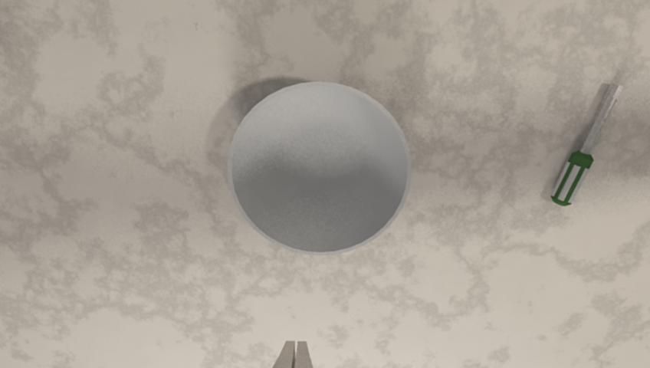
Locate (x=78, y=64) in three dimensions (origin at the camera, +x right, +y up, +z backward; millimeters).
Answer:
(-187, 91, -306)

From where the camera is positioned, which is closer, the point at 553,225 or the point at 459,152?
the point at 459,152

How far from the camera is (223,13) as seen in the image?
0.955 feet

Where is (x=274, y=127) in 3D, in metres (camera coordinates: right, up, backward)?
(-0.039, 0.043, -0.310)

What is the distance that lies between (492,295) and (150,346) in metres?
0.337

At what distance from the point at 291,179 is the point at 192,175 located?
0.083 m

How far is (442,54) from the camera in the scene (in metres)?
0.299

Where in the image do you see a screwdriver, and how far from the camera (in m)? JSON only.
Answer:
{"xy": [582, 156], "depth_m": 0.311}

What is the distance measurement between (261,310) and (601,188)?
318 millimetres

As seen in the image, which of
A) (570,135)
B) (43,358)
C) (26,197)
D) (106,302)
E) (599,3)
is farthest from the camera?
(43,358)

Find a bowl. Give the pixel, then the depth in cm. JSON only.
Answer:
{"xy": [319, 168], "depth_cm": 32.9}

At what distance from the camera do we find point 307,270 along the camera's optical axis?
1.210 ft

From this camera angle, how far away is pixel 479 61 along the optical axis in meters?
0.301

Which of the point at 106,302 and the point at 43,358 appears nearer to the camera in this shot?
the point at 106,302

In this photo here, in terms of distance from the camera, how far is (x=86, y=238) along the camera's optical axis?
0.361m

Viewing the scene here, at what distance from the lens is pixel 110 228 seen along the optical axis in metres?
0.357

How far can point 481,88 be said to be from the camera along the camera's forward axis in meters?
0.308

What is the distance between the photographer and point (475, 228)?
1.151 feet

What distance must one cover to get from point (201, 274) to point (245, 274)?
0.041 m
